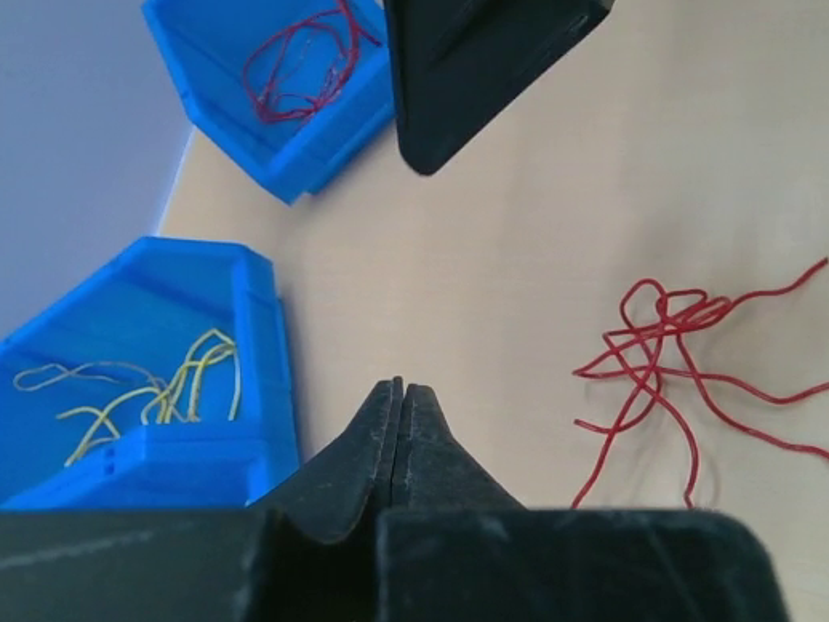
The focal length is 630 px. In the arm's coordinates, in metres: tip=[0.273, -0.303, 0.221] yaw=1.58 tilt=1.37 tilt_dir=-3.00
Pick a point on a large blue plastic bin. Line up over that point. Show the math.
Large blue plastic bin: at (149, 301)
Spot straight below the gripper: (648, 508)
Offset right in the image ≈ -0.318 m
Offset up in the image ≈ 0.167 m
Image right, in the arm's axes = (cos(yaw), sin(yaw)) = (cos(1.58), sin(1.58)) = (-0.009, 1.000)
Image up, in the arm's axes = (-sin(yaw), cos(yaw)) = (-1.000, -0.009)
Move = offset right × image right + offset up × image up = -0.318 × (-0.009, 1.000) + 0.167 × (-1.000, -0.009) = (-0.164, -0.320) m
New position = tip + move = (0.273, -0.303) + (-0.164, -0.320) = (0.109, -0.623) m
Distance to move = √((-0.164)² + (-0.320)²) = 0.360 m
Lined up already (within 0.02 m)? 0.360 ≥ 0.02, so no
